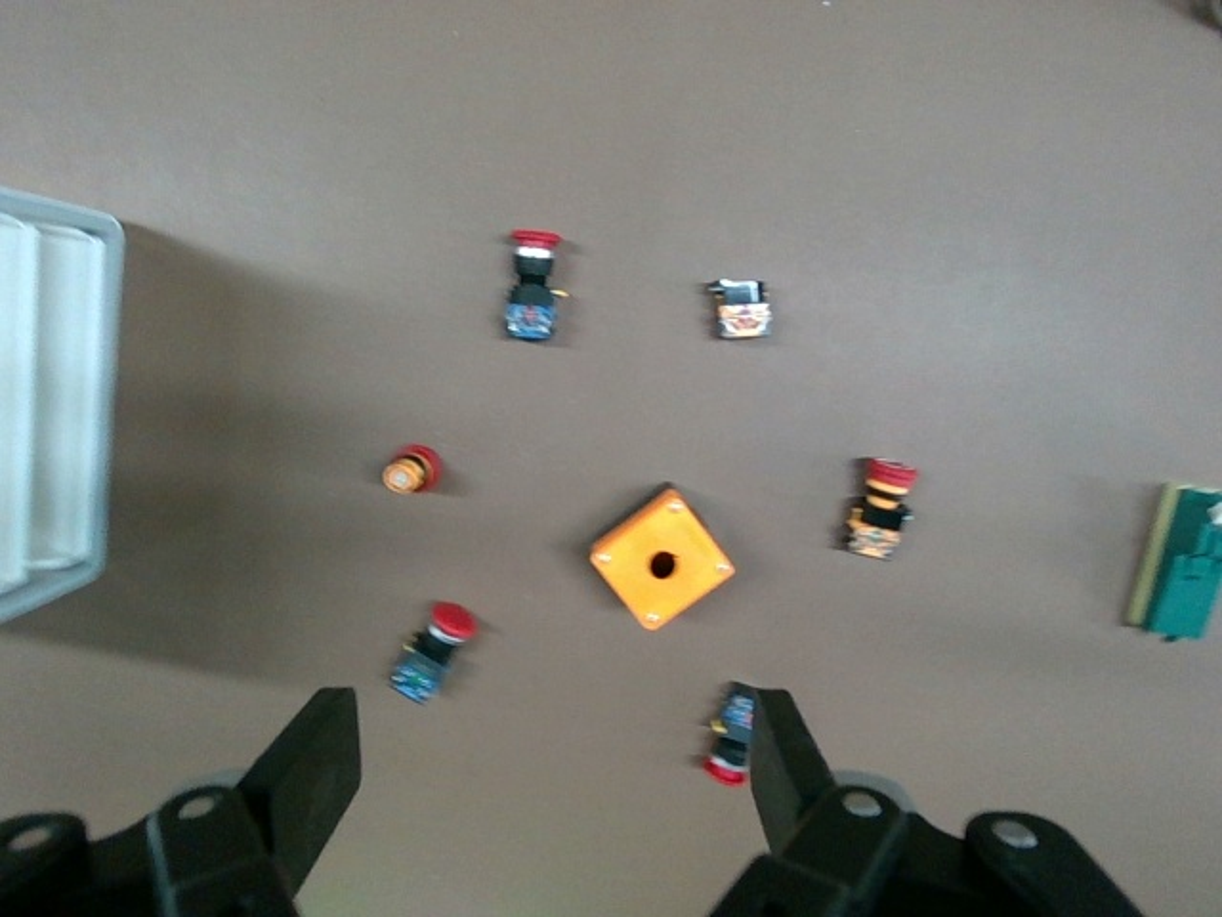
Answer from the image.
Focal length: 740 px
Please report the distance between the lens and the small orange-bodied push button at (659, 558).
55.0 cm.
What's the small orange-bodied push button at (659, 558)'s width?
8.2 cm.
